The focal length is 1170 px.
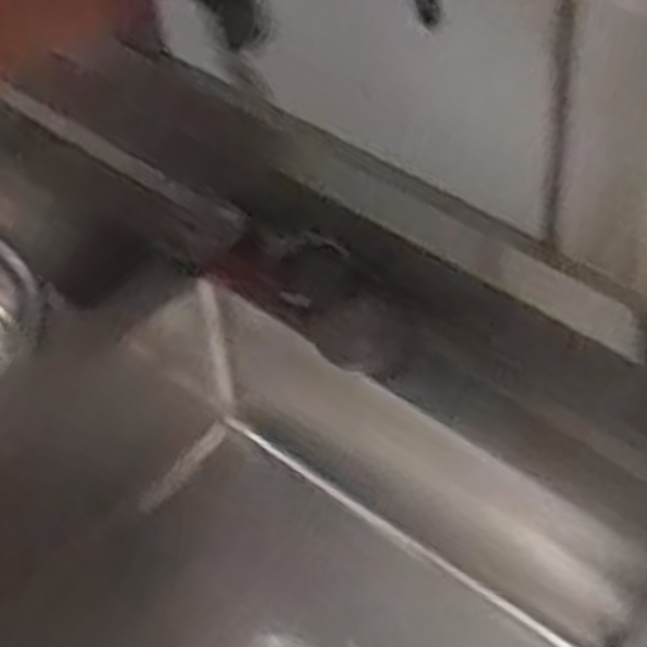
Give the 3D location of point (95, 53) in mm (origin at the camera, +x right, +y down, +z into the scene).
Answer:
(-225, -268, 1205)

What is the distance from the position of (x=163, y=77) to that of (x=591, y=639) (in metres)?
0.659

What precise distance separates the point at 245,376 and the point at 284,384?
0.191ft

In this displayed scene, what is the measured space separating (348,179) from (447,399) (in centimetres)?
20.8

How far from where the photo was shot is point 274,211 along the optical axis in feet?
3.571

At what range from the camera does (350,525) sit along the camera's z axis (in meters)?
1.122

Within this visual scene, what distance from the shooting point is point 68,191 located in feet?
4.105

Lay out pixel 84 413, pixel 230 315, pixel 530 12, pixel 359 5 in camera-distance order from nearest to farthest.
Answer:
pixel 530 12
pixel 359 5
pixel 230 315
pixel 84 413

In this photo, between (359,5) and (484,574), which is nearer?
(359,5)

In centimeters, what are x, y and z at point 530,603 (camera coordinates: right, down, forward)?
(18.5, 25.1, 102.8)

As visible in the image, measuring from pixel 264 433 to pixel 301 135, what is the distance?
0.320m

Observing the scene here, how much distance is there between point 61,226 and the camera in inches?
49.63

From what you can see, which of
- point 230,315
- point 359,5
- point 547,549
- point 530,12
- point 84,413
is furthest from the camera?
point 84,413

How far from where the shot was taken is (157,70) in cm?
115.6

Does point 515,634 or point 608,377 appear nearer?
point 608,377

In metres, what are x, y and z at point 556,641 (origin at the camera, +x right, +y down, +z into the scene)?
(0.206, 0.282, 1.017)

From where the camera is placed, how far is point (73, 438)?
1.236 metres

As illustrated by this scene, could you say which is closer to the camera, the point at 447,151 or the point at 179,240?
the point at 447,151

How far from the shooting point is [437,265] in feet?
3.222

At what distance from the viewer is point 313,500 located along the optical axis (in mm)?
1147

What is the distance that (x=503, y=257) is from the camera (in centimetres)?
94.0

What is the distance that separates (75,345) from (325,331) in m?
0.376

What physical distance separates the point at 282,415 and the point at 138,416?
6.81 inches
